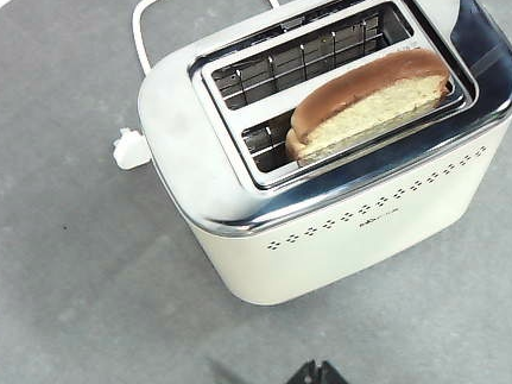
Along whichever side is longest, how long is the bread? 4.0 inches.
